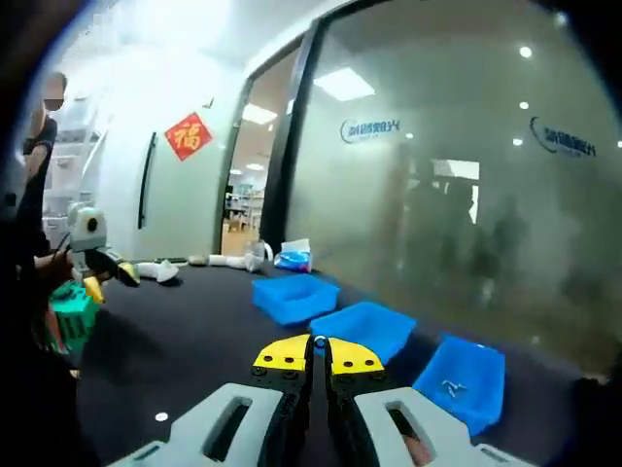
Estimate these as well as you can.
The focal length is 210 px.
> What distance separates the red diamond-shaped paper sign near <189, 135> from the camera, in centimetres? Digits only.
129.4
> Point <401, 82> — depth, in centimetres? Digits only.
49.8
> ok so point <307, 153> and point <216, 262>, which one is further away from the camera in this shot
point <307, 153>
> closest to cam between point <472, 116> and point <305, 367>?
point <305, 367>
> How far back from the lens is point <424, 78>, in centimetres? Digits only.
43.9
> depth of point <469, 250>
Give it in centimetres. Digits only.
40.2
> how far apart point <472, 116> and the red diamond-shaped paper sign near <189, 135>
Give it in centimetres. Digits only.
184.9
